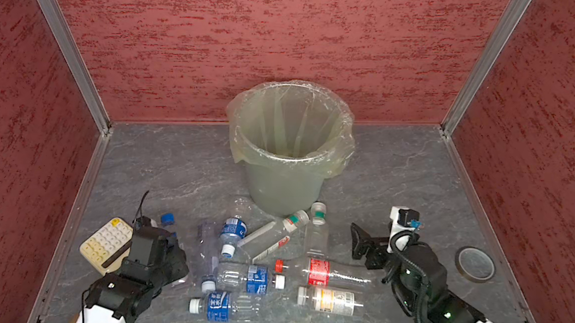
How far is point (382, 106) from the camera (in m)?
1.211
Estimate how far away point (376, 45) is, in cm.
102.3
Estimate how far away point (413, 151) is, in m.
1.170
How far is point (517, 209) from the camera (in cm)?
94.5
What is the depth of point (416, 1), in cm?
92.5
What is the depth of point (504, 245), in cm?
99.7
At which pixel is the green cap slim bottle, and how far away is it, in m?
(270, 234), 0.967 m
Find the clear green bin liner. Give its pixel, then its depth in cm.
(309, 124), 97.9 cm
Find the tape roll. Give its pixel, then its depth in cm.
(474, 261), 93.6 cm
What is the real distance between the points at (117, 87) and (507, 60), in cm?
115.3
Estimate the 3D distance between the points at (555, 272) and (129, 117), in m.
1.288
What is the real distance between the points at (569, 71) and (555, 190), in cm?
26.8
